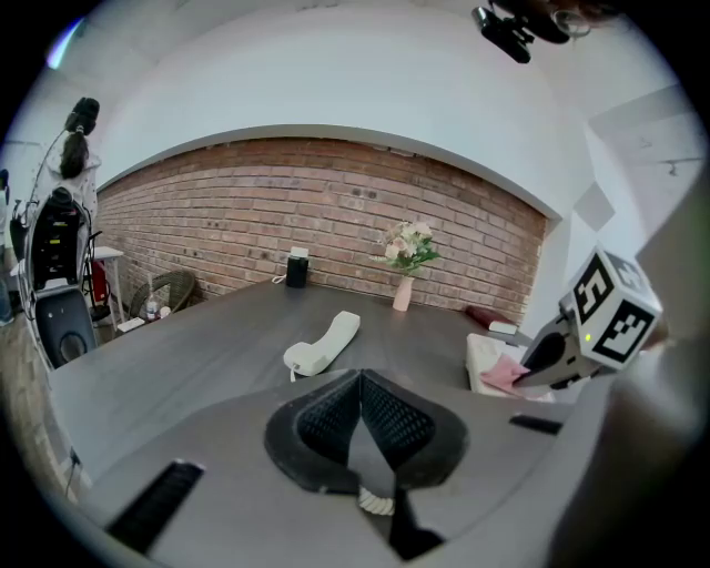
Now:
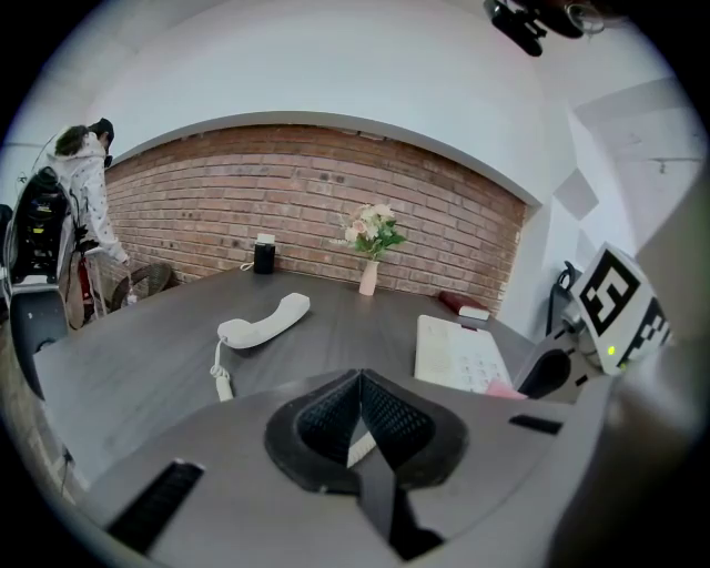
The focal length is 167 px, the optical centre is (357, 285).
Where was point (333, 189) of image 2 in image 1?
[365, 204]
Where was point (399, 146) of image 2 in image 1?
[429, 163]
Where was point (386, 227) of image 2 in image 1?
[422, 245]
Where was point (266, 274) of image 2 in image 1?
[299, 288]
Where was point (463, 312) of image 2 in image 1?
[493, 327]
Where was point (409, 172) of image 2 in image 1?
[438, 188]
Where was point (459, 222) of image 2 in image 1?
[486, 237]
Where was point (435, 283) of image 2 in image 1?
[462, 298]
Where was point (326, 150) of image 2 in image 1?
[358, 165]
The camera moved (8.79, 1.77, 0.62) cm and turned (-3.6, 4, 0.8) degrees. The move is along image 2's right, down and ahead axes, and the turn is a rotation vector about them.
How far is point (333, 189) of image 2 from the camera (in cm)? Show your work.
Same point in image 1: (365, 204)
Lens distortion: too large to triangulate
Depth ~ 67.5 cm
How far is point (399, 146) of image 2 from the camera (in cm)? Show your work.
Same point in image 1: (429, 163)
Lens distortion: too large to triangulate
Depth ~ 63.1 cm
